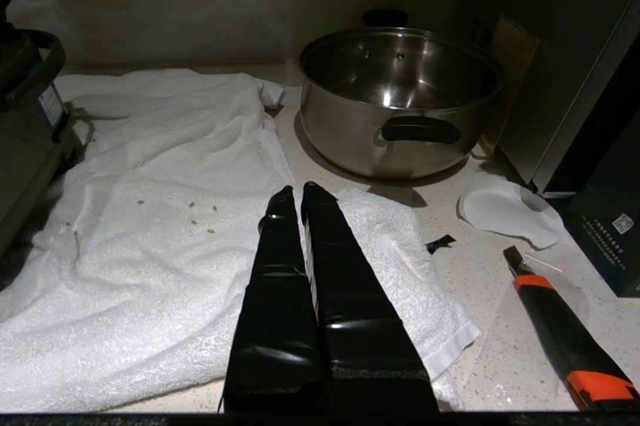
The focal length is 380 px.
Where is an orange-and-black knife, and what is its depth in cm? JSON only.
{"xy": [600, 386], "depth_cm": 28.6}
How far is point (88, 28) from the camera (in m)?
0.636
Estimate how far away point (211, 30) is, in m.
0.641
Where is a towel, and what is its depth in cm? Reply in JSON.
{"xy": [102, 332], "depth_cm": 32.4}
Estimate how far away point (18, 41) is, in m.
0.398
